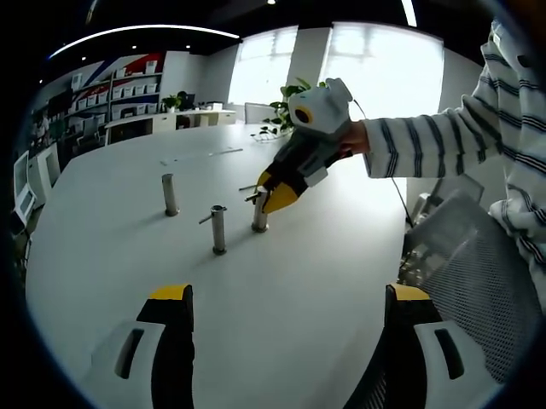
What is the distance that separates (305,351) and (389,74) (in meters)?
2.816

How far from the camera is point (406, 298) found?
76mm

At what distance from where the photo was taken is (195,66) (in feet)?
11.188

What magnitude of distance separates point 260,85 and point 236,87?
29.41 inches

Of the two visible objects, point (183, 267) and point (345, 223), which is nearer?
point (183, 267)

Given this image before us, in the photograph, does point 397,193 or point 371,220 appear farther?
point 397,193

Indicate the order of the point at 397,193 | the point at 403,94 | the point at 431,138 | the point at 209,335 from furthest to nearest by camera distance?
the point at 403,94 > the point at 397,193 > the point at 431,138 > the point at 209,335

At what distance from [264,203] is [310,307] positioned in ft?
0.458

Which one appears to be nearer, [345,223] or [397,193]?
[345,223]

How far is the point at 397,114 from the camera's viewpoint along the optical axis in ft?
5.903

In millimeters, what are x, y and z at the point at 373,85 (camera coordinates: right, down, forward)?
(1206, -1688, 1831)

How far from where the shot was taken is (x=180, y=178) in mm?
358

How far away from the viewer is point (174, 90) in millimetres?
3360

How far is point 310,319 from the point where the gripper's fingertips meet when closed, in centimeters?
7.3

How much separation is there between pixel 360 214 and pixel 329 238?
0.131m

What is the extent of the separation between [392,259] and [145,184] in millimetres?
508

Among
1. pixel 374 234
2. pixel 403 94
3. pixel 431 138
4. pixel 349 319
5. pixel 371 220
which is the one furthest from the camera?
pixel 403 94

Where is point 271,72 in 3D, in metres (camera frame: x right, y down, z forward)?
(-0.255, -2.594, 2.698)

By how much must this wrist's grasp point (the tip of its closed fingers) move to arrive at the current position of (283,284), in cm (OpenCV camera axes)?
(-0.5, 2.7, 7.6)

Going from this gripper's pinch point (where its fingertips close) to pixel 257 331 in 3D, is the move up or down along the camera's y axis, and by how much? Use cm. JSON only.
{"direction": "down", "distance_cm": 5.6}

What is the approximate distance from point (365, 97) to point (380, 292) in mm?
2613

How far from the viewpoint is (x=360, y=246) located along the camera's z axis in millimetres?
272

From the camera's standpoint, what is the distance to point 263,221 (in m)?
0.254

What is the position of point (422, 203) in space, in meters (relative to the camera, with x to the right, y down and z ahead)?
(0.966, -0.039, 1.002)

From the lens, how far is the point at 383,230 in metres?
0.327

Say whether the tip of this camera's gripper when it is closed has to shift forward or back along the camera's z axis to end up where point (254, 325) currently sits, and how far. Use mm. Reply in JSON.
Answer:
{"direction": "forward", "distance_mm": 28}

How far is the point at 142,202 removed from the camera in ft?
0.841
